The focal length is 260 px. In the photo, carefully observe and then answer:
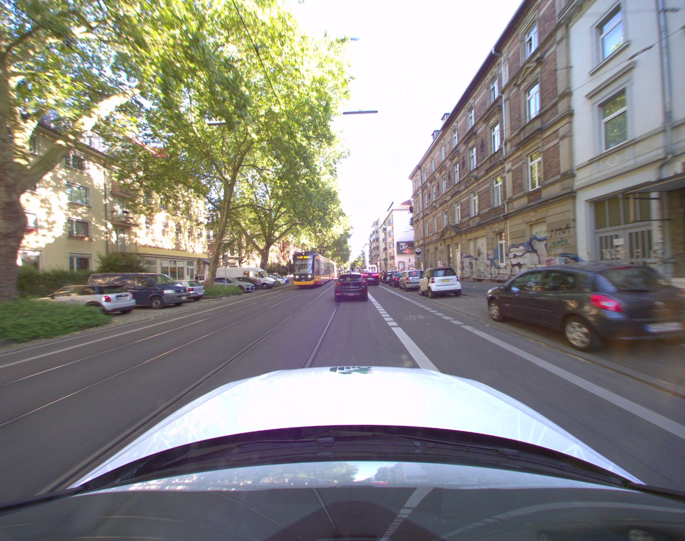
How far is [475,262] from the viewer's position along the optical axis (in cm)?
2119

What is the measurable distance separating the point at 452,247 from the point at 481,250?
4953 mm

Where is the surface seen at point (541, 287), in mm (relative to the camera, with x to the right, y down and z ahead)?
(4143, 392, 5478)

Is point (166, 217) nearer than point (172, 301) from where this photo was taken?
No

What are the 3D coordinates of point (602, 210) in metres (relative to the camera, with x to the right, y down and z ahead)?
(10.49, -2.38, 10.54)

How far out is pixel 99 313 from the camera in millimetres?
9586

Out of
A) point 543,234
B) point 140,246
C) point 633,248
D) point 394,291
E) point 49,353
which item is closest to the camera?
point 49,353

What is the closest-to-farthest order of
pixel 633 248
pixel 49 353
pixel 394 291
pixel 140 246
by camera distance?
1. pixel 49 353
2. pixel 633 248
3. pixel 394 291
4. pixel 140 246

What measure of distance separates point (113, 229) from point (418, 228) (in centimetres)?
3504

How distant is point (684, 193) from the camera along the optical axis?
7.83m

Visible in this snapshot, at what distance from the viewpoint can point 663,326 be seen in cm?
402

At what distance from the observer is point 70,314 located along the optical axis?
8.74 m

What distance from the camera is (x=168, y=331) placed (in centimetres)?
723

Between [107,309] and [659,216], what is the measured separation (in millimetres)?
20755

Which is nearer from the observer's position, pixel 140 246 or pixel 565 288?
pixel 565 288

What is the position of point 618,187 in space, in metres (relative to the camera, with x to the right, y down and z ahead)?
(10.13, -3.00, 9.59)

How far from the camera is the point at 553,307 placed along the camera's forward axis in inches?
198

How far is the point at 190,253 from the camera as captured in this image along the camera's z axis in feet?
115

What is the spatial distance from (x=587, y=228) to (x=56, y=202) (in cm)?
3330

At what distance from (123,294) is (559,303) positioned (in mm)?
15834

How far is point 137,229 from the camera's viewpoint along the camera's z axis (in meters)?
26.6

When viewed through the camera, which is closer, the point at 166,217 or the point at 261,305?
the point at 261,305

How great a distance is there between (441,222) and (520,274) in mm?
23446
